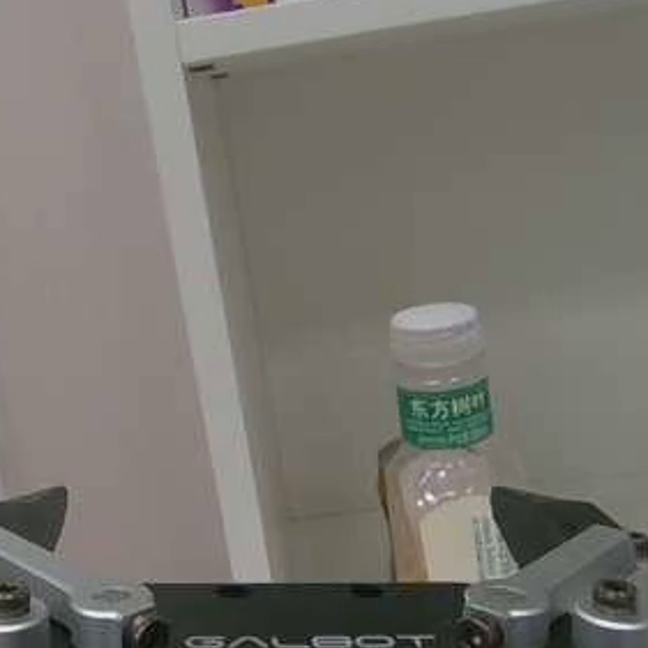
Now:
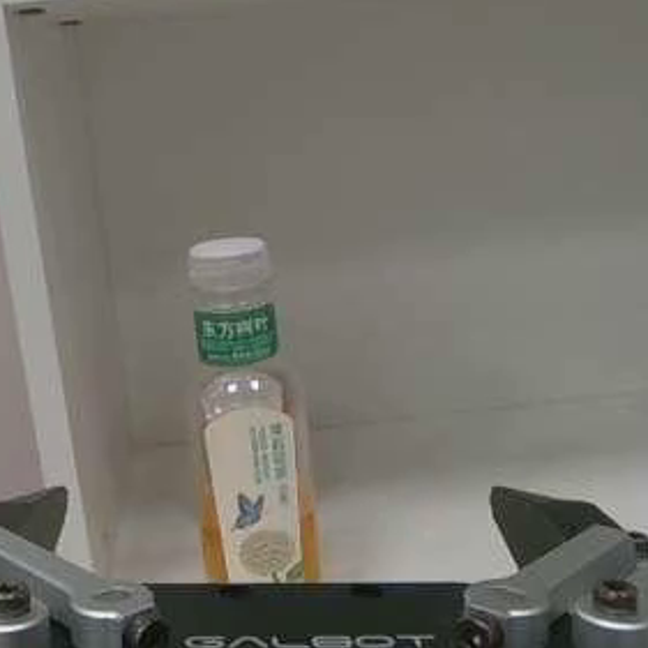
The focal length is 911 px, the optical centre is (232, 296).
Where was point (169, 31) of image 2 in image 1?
[317, 77]
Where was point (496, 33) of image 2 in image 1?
out of view
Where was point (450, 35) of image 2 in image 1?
[623, 63]
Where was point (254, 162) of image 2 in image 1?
[412, 211]
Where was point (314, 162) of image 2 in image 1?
[477, 207]
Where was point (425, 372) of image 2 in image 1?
[606, 429]
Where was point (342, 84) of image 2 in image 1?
[505, 122]
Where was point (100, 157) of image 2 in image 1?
[247, 215]
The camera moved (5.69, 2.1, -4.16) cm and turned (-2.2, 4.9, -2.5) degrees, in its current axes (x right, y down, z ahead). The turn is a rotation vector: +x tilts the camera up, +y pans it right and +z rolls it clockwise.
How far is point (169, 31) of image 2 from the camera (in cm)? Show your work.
Same point in image 1: (317, 77)
Lens distortion: small
Corrected for the turn = (317, 77) rotated by (2.2, -4.9, 2.5) degrees = (250, 43)
Disparity in x = 250 - 169 = 81 px
Pixels from centre = 250 - 232 = 18 px
Depth = (focal length * move right - pixels from centre * move ahead) / disparity = (911 * 5.69 - 18 * (-4.16)) / 81 = (5183.59 - (-74.88)) / 81 = 5258.47 / 81 = 64.9 cm
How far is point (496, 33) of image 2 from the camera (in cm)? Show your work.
Same point in image 1: out of view, so can't triangulate
Estimated depth: about 65.6 cm
